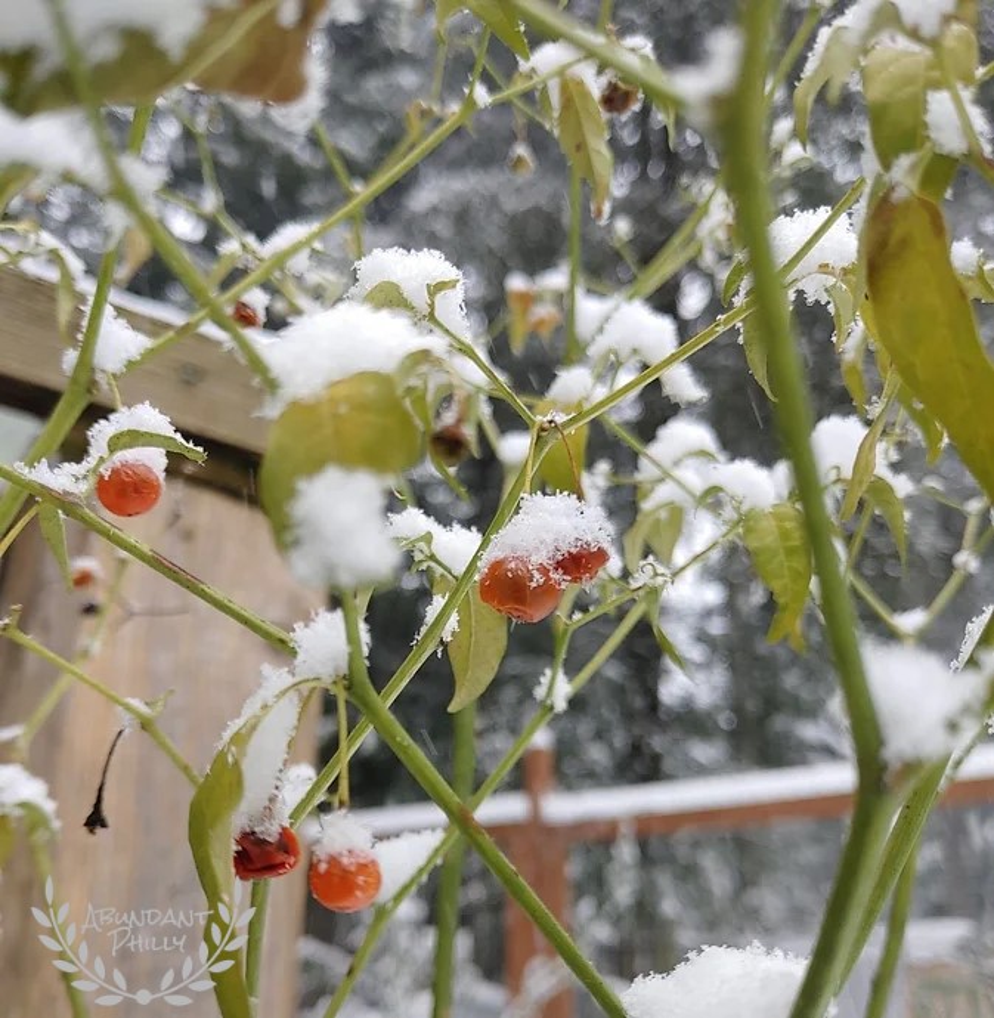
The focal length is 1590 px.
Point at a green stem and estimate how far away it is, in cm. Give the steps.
Position in the image: (421, 644)
Edges: (297, 822), (545, 441)
Span in pixels = √((545 - 297)² + (822 - 441)²) = 455 px
Actual span ≈ 6.9 cm
Distance = focal length × actual span / span in pixels = 1590 × 6.9 / 455 = 24.1 cm
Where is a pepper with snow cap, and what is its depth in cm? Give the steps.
Position in the image: (544, 556)
Edges: (491, 606), (595, 506)
Span in pixels = √((595 - 491)² + (606 - 506)²) = 144 px
Actual span ≈ 2.3 cm
Distance = focal length × actual span / span in pixels = 1590 × 2.3 / 144 = 25.4 cm
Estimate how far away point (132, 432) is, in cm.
25.5
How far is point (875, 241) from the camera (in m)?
0.19
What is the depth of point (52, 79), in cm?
17.5
